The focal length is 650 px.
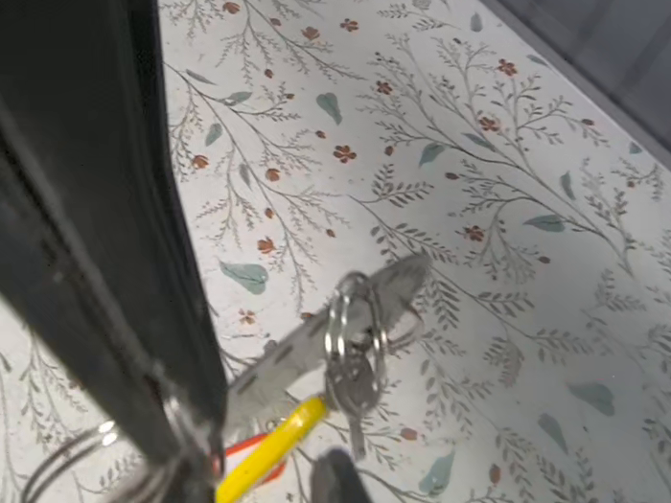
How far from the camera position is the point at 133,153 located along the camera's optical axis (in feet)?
0.221

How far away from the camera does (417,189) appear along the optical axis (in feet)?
1.605

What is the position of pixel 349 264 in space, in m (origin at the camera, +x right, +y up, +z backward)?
(0.006, -0.005, -0.444)

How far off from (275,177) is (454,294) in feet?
0.470

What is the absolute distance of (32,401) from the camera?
35.5cm

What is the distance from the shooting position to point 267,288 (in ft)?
1.381

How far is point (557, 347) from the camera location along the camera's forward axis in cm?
45.3

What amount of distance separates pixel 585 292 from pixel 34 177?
0.462 meters

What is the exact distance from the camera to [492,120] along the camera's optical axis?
54.5cm

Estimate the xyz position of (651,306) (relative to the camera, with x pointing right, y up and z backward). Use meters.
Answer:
(0.215, -0.029, -0.487)

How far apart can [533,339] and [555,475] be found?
0.077 meters

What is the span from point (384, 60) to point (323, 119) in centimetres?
9.3

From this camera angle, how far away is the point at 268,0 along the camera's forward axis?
1.832ft

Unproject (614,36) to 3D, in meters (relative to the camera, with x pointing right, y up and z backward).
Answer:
(0.251, 0.186, -0.590)

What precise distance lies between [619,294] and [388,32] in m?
0.272

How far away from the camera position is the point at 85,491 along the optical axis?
0.343 metres

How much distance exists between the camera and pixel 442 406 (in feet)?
1.358
